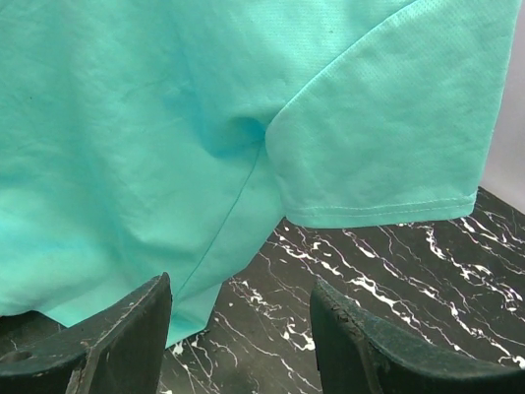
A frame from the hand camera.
The t-shirt at [124, 142] is positioned to the gripper's left.
Distance from the fingertips to the sleeve at [381, 142]: 0.128 meters.
The remaining forward travel before the fingers are even with the t-shirt at [124, 142] is 0.174 meters.
